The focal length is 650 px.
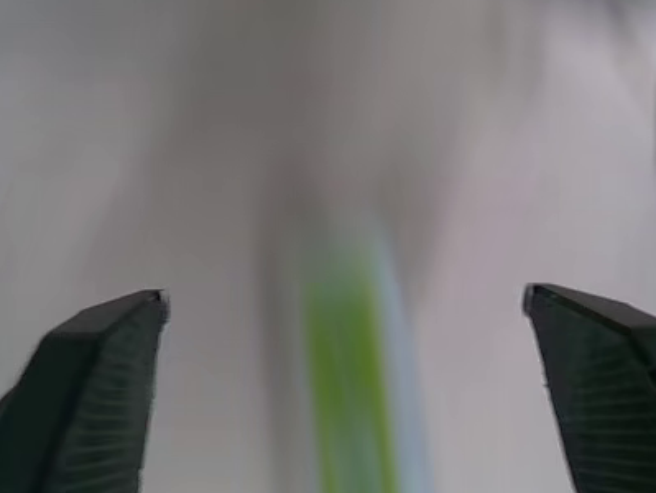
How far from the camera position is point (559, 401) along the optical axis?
9.2cm

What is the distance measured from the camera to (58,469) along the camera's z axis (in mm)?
61

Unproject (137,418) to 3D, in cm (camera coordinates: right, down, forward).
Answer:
(-2.5, 2.2, 8.4)

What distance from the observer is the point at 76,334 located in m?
0.075

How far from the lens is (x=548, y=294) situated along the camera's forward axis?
9.5 centimetres

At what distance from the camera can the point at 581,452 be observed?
0.085 metres

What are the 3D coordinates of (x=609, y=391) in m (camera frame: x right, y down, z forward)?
(0.033, 0.017, 0.077)

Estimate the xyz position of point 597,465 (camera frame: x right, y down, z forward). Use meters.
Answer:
(0.033, 0.027, 0.080)

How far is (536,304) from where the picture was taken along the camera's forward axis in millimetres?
99

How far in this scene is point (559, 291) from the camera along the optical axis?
94 mm

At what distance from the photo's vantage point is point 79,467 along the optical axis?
6.5 cm

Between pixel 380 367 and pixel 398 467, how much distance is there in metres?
0.023

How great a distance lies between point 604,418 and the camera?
0.078m
